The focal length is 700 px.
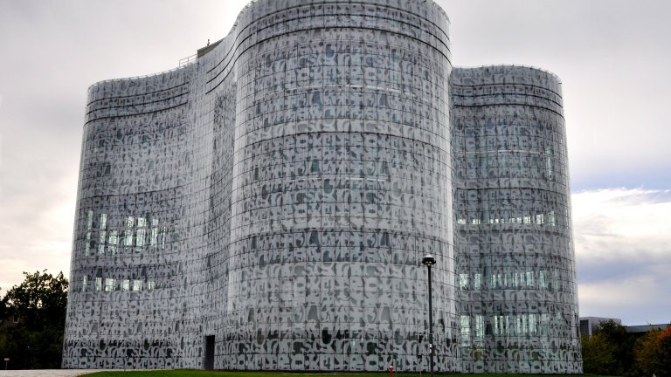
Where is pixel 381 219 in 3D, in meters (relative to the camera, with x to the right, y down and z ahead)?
(4.07, 2.75, 62.00)

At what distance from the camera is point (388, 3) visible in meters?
67.1

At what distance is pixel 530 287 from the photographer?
77.6 meters

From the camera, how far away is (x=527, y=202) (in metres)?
79.9

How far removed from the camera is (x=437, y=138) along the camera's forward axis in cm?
6738

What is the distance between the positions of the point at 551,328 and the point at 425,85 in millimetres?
31236

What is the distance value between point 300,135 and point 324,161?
3.39 meters

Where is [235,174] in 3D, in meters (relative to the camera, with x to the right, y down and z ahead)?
(-9.71, -1.31, 67.75)

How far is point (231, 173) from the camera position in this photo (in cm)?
7262

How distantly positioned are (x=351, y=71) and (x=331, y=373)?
27.1 metres

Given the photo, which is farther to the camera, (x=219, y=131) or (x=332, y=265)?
(x=219, y=131)

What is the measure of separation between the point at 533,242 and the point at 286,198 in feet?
105

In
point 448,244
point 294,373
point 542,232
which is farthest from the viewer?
point 542,232

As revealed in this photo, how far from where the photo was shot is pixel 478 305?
77688mm

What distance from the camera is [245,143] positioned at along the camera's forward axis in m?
66.7

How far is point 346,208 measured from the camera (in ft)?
202

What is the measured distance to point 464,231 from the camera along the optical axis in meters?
79.9

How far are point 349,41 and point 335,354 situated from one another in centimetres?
2858

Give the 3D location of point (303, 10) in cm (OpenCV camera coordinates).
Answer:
(-305, -1707, 6669)

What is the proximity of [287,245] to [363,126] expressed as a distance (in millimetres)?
12710

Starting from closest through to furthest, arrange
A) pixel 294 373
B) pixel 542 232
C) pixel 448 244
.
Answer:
pixel 294 373 < pixel 448 244 < pixel 542 232

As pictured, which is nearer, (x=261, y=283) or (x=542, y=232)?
(x=261, y=283)

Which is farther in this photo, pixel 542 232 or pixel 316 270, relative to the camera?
pixel 542 232
